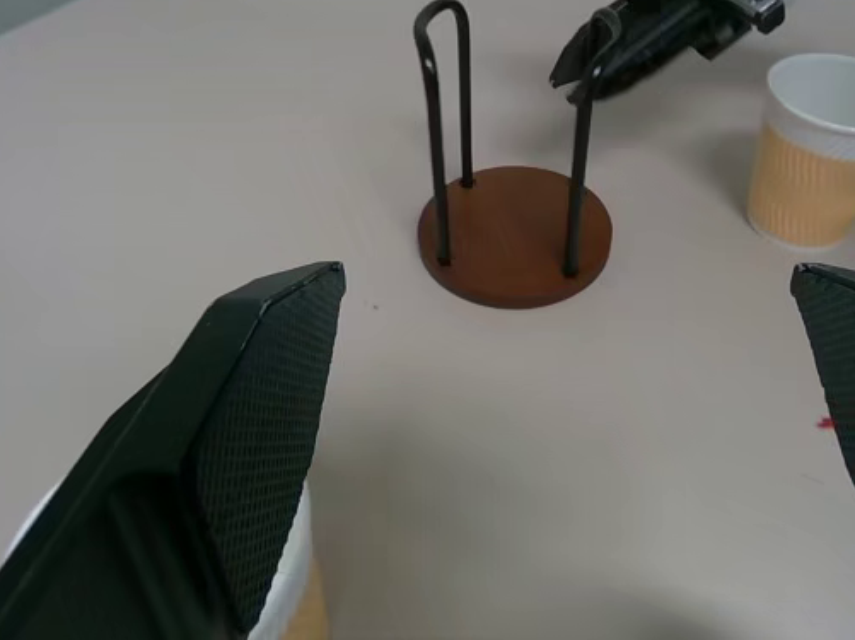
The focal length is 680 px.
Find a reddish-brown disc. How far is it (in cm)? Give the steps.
Location: (509, 217)
Endpoints: (418, 238), (610, 238)
Size in pixels = 610 - 418 = 192 px
Actual size ≈ 10.1 cm
Depth = focal length × actual size / size in pixels = 680 × 10.1 / 192 = 35.8 cm
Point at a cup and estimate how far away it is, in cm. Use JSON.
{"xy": [835, 180], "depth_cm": 31.2}
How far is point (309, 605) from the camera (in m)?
0.186
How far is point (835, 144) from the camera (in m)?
0.298
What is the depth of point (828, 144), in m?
0.299
